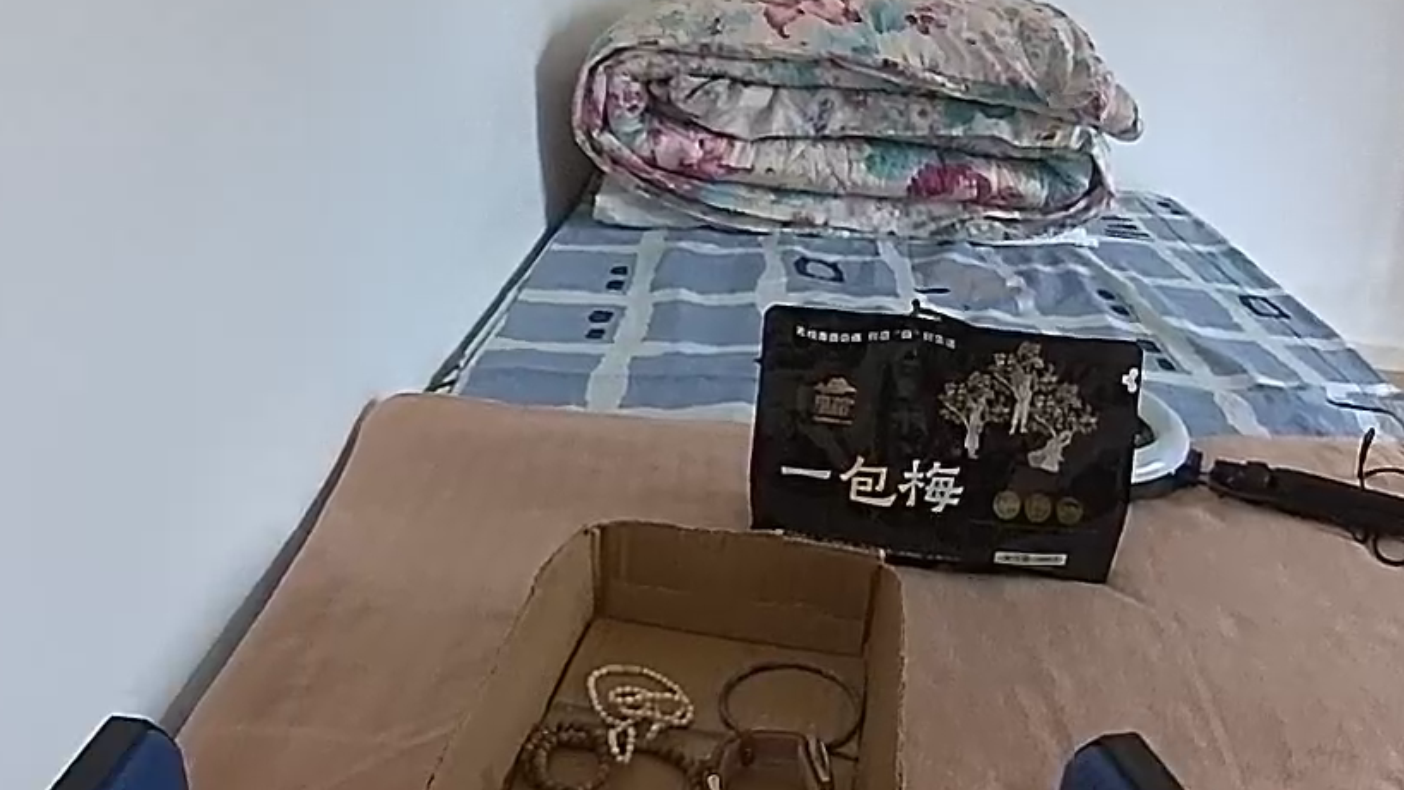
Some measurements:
Q: The black snack bag seen at (927, 438): how wide (centimeters)? Number only.
A: 14.4
Q: If I drew a straight line from the cardboard box seen at (697, 608) to the black snack bag seen at (927, 438), how long would it be (centimeters)? Number only.
A: 17.4
Q: What depth does the camera see the black snack bag seen at (927, 438) at (centimeters)? Number only.
A: 60.9
